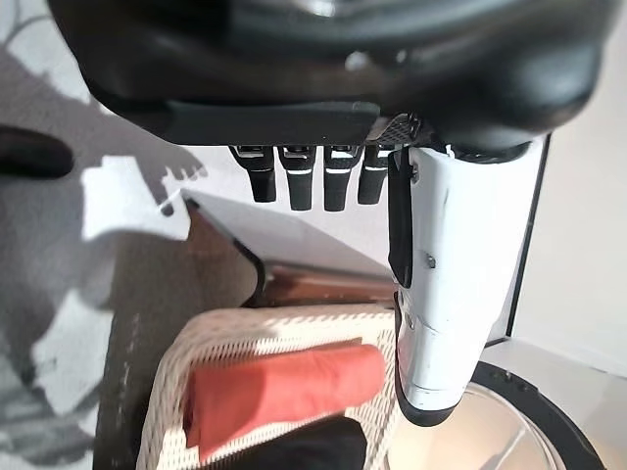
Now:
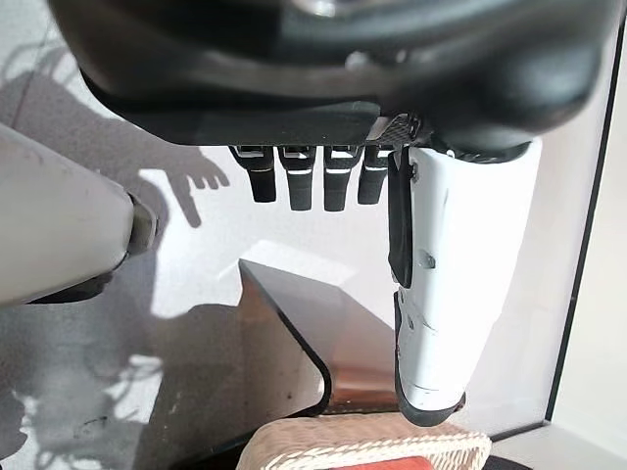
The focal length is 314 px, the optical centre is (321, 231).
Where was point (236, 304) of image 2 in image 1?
[185, 237]
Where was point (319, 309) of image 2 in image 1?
[268, 228]
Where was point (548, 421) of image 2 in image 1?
[508, 337]
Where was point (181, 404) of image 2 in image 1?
[139, 340]
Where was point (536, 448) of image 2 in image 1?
[497, 360]
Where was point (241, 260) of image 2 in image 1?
[183, 190]
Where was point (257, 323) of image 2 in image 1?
[211, 256]
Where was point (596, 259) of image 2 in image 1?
[551, 185]
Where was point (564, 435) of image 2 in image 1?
[523, 347]
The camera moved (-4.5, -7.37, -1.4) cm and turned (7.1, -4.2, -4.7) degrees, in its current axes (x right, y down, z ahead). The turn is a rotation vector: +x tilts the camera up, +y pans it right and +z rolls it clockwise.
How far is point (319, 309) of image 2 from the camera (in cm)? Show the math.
In image 1: (268, 228)
Lens distortion: small
Without the rotation = (268, 228) rotated by (-7.1, 4.2, 4.7) degrees = (290, 263)
Shift in y = 263 - 309 = -46 px
Pixels from centre = 263 - 231 = 32 px
Depth = (focal length * move down - pixels from centre * move ahead) / shift = (314 * (-7.37) - 32 * (-1.4)) / (-46) = (-2314.18 - (-44.8)) / (-46) = -2269.38 / (-46) = 49.3 cm
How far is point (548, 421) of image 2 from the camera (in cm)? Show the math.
In image 1: (508, 337)
Lens distortion: small
Without the rotation = (508, 337) rotated by (-7.1, 4.2, 4.7) degrees = (540, 407)
Shift in y = 407 - 421 = -14 px
Pixels from centre = 407 - 231 = 176 px
Depth = (focal length * move down - pixels from centre * move ahead) / shift = (314 * (-7.37) - 176 * (-1.4)) / (-14) = (-2314.18 - (-246.4)) / (-14) = -2067.78 / (-14) = 147.7 cm
